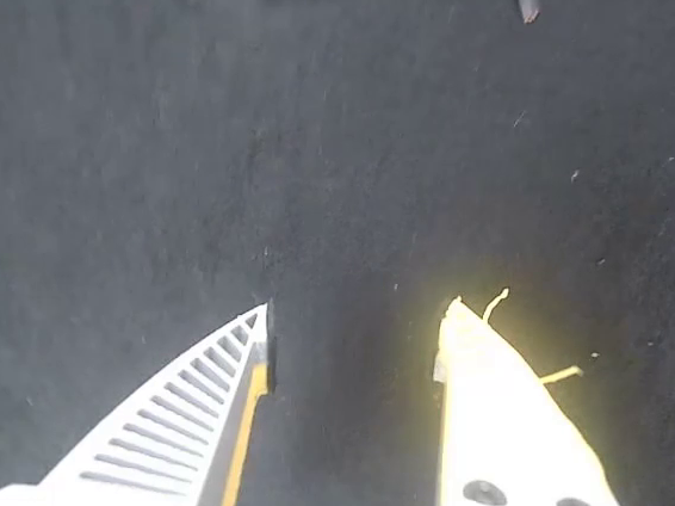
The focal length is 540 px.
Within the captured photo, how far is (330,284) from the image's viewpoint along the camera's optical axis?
0.164 metres

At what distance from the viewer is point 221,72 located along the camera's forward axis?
0.167 m

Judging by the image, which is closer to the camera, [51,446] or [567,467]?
[567,467]

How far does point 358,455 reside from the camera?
0.160 m

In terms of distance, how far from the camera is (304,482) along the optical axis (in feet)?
0.521

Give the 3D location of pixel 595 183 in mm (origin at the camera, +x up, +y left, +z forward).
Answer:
(22, -81, 173)

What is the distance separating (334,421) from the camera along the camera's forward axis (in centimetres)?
16.1

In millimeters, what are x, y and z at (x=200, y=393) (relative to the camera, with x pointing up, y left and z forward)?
(-25, 25, 98)

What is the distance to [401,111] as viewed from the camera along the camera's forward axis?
0.557ft

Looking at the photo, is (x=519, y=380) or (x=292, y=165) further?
(x=292, y=165)

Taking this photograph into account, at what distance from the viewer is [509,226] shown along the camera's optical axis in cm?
17.0

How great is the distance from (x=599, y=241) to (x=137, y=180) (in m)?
0.143

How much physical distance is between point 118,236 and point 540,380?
0.134 metres

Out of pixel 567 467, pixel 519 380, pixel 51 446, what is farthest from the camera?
pixel 51 446

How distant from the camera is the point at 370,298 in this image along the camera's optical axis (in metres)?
0.165

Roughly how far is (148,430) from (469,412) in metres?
0.053

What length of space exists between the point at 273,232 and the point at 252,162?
22 millimetres

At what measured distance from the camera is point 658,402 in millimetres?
169

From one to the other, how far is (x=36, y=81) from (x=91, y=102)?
0.017 metres

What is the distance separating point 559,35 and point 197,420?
16.0 centimetres

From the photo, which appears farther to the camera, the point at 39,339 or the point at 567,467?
the point at 39,339

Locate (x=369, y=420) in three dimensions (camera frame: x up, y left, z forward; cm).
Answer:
(-5.0, -0.9, 16.2)

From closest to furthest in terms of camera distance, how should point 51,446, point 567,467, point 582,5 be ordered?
point 567,467, point 51,446, point 582,5
